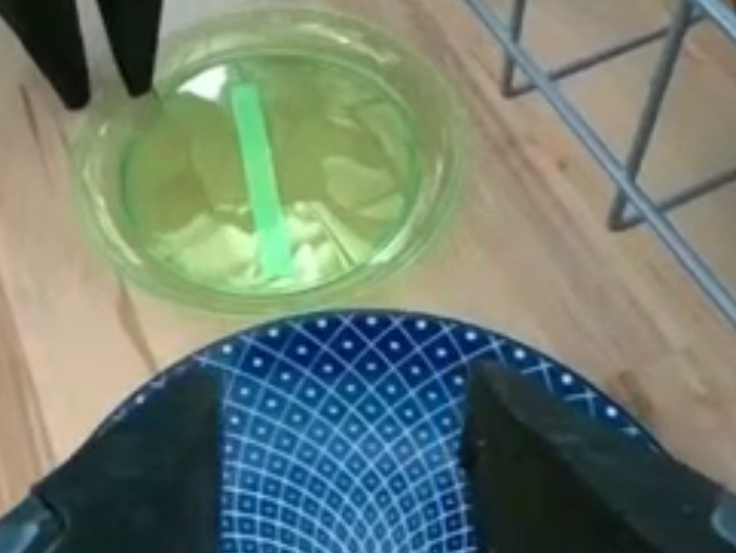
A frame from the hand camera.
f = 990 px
Prompt: Roughly how far is point (392, 230) from point (606, 212) in the actual scene? A rough figure will do.
Response: 0.08 m

Prompt: what is distance between point (291, 169) and point (25, 472)
A rough figure will do.
Response: 0.15 m

Prompt: Which has the larger distance to the camera, point (514, 435) or point (395, 236)?
Response: point (395, 236)

Prompt: Say whether point (25, 472) sits closer to the lens than point (291, 169) does.
Response: yes

Prompt: Give me the depth of point (606, 212). A rough figure will do.
Response: 0.39 m

Prompt: How far does the camera sit from point (392, 230)? A rough figure will do.
Response: 0.38 m

